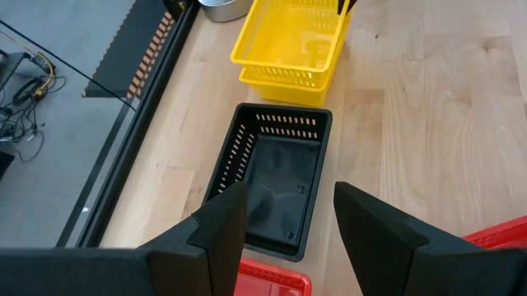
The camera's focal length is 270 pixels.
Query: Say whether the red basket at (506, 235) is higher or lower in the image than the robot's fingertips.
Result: In the image, the red basket at (506, 235) appears lower than the robot's fingertips.
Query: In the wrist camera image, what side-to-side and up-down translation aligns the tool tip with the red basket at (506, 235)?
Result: Jog 20.7 cm to the right and 9.9 cm down.
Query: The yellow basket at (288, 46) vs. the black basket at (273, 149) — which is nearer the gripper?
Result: Nearer: the black basket
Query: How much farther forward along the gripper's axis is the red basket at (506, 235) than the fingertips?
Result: Estimated 10.3 cm.
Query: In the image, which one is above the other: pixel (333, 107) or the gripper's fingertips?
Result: In the image, pixel (333, 107) is above the gripper's fingertips.
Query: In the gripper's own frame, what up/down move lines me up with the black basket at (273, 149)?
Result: The up/down offset of the black basket at (273, 149) from the tool axis, in the end effector's frame, is 6.3 cm down.
